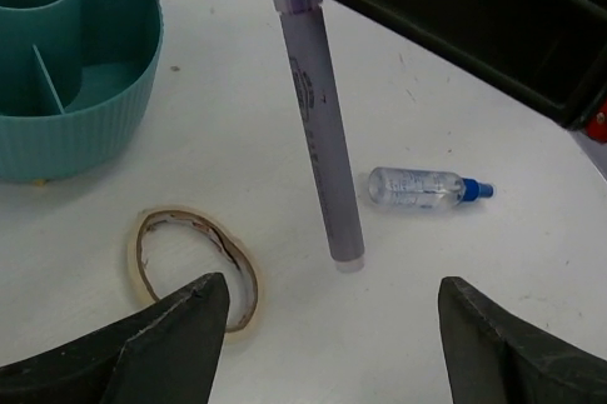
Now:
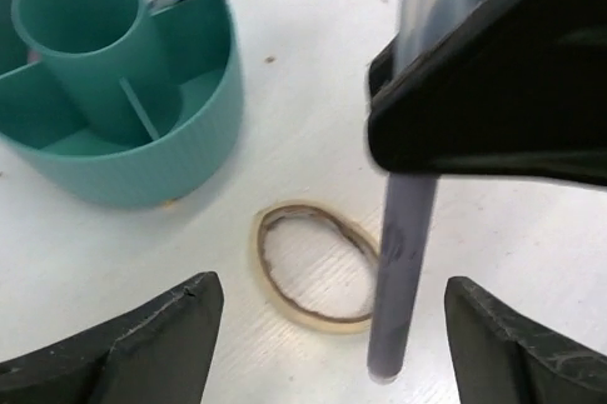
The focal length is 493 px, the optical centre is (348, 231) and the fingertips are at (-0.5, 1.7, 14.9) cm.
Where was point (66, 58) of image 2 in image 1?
out of view
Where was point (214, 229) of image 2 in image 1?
[88, 220]
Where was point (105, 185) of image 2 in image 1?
out of view
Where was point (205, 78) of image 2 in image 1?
[114, 67]
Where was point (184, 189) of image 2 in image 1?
[62, 172]
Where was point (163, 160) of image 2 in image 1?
[48, 137]
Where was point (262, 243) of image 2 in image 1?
[140, 242]
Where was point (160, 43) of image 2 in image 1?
[79, 21]
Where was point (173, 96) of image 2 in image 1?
[75, 76]
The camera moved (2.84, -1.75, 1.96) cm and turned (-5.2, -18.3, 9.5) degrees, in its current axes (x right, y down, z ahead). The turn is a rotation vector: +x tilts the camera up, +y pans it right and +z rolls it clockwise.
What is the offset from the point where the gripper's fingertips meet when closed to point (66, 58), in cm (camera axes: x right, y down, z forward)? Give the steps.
In image 1: out of view, so can't triangulate
Depth by eye: about 23.4 cm
Right of the camera = (x - centre x) * depth / focal length = (66 - 348) * 23.4 / 493 = -13.4 cm
Down from the camera = (y - centre y) * depth / focal length = (58 - 231) * 23.4 / 493 = -8.2 cm
From the fingertips = (right, down, depth) - fingertips = (-13.4, -8.2, 23.4) - (-0.5, 1.7, 14.9) = (-12.9, -9.9, 8.5) cm
Between the fingers? no
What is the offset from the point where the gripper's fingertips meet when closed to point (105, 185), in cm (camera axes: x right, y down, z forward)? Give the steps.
In image 1: out of view, so can't triangulate
Depth by eye: about 27.5 cm
Right of the camera: about -13.7 cm
Down from the camera: about -2.5 cm
From the fingertips = (right, down, depth) - fingertips = (-13.7, -2.5, 27.5) - (-0.5, 1.7, 14.9) = (-13.2, -4.2, 12.6) cm
Between the fingers? no
